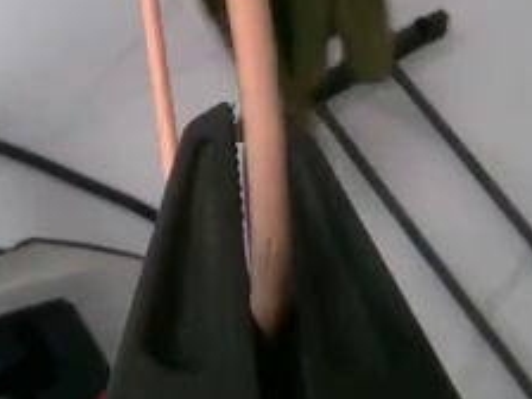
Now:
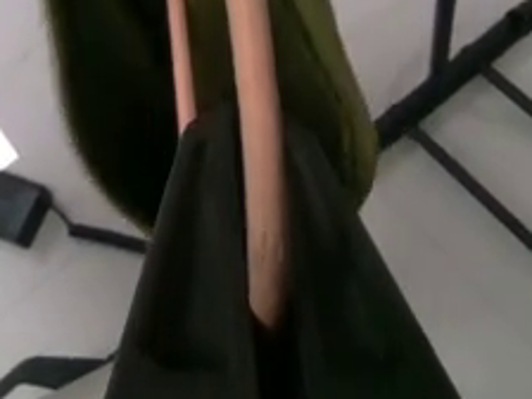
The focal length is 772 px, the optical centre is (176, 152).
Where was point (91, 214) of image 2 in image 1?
[14, 133]
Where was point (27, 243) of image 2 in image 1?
out of view
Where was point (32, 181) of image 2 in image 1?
out of view
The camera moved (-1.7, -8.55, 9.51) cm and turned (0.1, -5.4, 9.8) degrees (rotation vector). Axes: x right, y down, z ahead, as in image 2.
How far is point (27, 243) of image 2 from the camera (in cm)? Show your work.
Match in image 1: out of view, so can't triangulate
Depth by eye ~ 118.7 cm
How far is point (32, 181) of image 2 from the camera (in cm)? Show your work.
Match in image 1: out of view, so can't triangulate
Depth by eye ~ 119.5 cm
